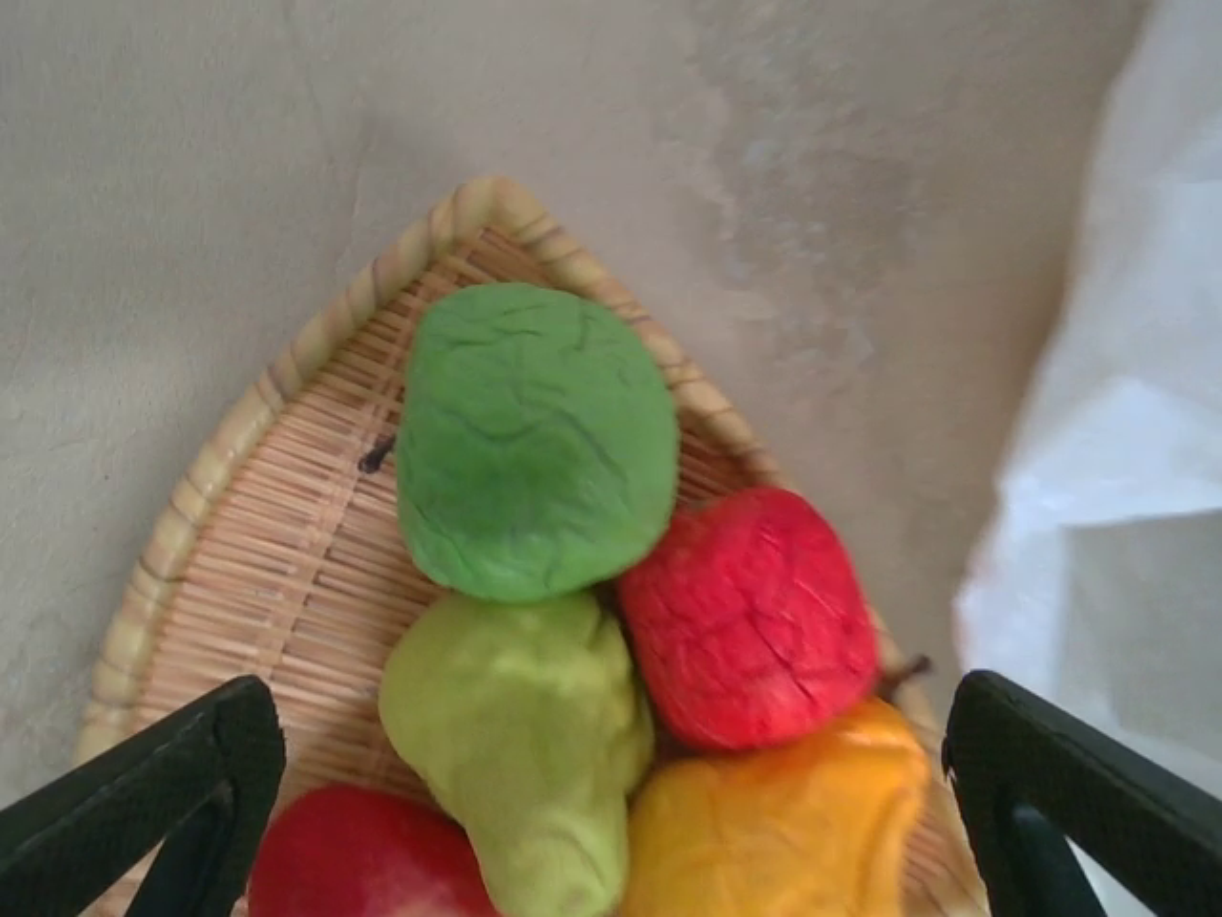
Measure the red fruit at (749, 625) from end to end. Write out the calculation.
Physical span ≈ 5.3 cm
Opposite edges: (712, 506), (785, 739)
Span in pixels = √((785 − 712)² + (739 − 506)²) = 244 px
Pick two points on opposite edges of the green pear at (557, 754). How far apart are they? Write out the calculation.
Physical span ≈ 5.5 cm
Opposite edges: (398, 754), (650, 754)
Span in pixels = 650 − 398 = 252 px
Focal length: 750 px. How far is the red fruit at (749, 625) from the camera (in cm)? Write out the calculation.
Distance from the camera = focal length × physical span / span in pixels = 750 × 5.3 / 244 = 16.3 cm
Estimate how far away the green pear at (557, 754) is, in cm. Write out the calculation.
Distance from the camera = focal length × physical span / span in pixels = 750 × 5.5 / 252 = 16.4 cm
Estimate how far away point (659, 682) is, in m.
0.168
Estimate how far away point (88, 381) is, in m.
0.192
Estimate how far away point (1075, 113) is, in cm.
28.1
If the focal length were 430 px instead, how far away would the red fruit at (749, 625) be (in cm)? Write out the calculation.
Distance from the camera = focal length × physical span / span in pixels = 430 × 5.3 / 244 = 9.3 cm
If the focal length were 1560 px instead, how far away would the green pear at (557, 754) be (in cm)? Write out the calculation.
Distance from the camera = focal length × physical span / span in pixels = 1560 × 5.5 / 252 = 34.0 cm
